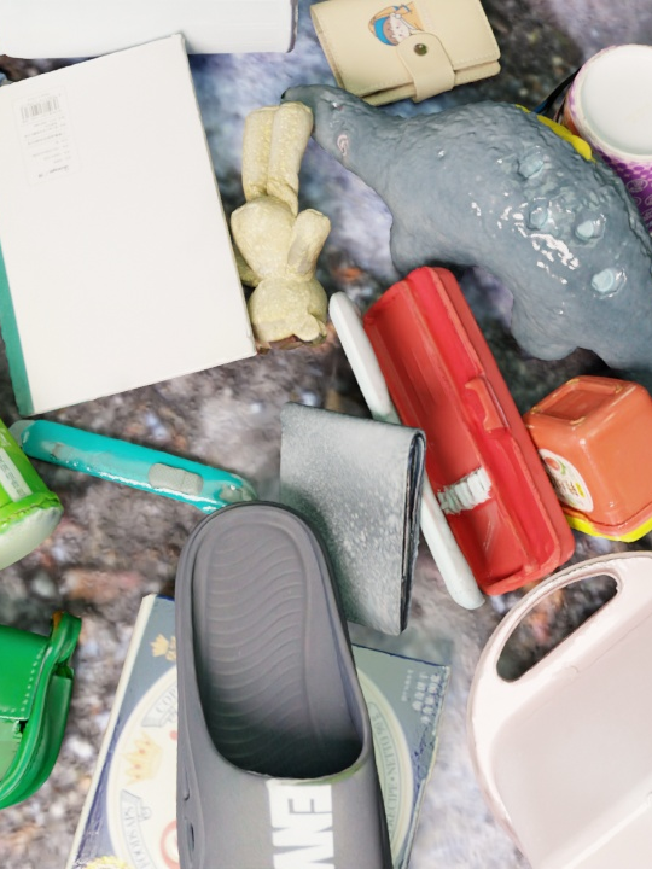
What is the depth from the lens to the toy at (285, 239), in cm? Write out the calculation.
Edge pixels: (259, 107), (298, 341)
True span across the line of sight ≈ 14.7 cm
Span in the image = √((298 − 259)² + (341 − 107)²) = 237 px
Focal length ≈ 1110 px
Distance = focal length × true span / span in the image = 1110 × 14.7 / 237 = 68.8 cm
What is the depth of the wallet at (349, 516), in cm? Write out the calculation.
Edge pixels: (367, 419), (352, 622)
True span across the line of sight ≈ 11.7 cm
Span in the image = √((367 − 352)² + (622 − 419)²) = 204 px
Distance = focal length × true span / span in the image = 1110 × 11.7 / 204 = 63.7 cm
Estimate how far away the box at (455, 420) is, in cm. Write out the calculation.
Edge pixels: (390, 286), (522, 586)
True span across the line of sight ≈ 19.5 cm
Span in the image = √((522 − 390)² + (586 − 286)²) = 328 px
Distance = focal length × true span / span in the image = 1110 × 19.5 / 328 = 66.0 cm
